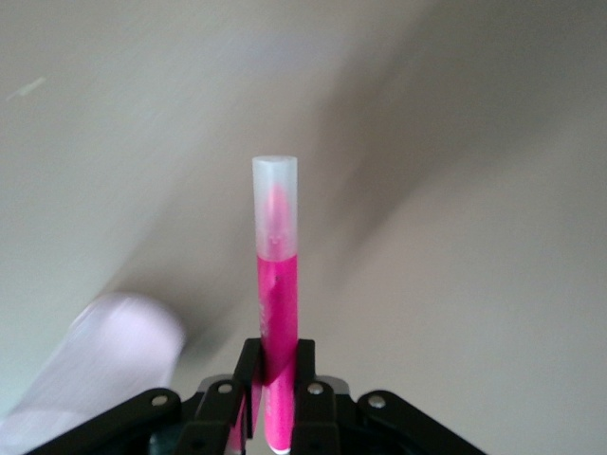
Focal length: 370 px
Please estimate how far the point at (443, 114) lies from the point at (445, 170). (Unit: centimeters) Measured point to point, the point at (443, 114) and the point at (445, 170) are 3.2 cm apart.
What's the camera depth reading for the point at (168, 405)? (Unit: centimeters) The distance between the camera and the point at (168, 405) comes out to 10.8 cm.
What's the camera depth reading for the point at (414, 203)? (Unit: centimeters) The distance between the camera and the point at (414, 203) comes out to 21.9 cm.
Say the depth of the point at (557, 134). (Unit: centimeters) The z-distance from the camera to the point at (557, 134) is 19.5 cm.
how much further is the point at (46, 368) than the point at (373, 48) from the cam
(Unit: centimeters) Taking the point at (373, 48) as the reference, the point at (46, 368) is farther away by 6.7 cm.
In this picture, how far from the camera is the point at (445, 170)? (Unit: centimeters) The image puts the point at (445, 170) at a depth of 20.8 cm.
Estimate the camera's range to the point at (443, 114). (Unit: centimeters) The point at (443, 114) sits 19.1 cm from the camera.
